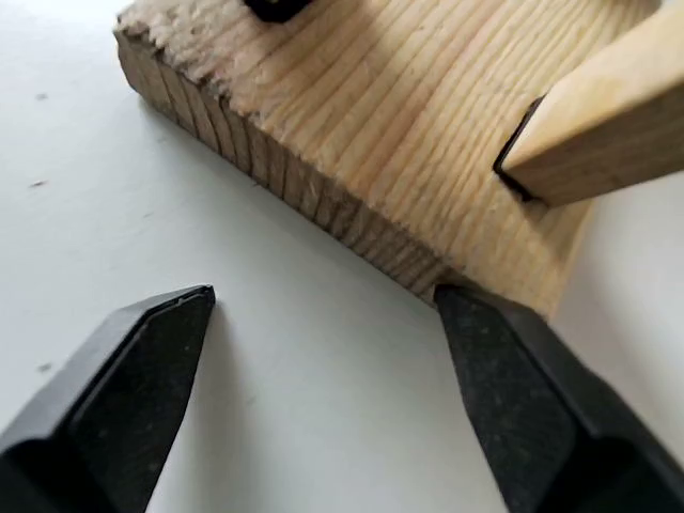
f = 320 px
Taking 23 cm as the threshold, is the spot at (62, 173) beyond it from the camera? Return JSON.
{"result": false}
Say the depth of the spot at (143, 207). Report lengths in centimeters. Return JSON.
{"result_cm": 10.1}
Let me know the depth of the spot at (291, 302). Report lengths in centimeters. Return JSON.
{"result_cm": 10.3}
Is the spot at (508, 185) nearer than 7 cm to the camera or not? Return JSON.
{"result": false}
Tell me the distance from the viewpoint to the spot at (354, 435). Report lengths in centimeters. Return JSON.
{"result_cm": 9.6}
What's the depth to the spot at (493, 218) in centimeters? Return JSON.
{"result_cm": 9.4}
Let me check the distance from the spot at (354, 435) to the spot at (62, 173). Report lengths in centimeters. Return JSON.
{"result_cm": 11.8}
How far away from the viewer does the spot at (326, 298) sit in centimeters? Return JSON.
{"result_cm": 10.5}
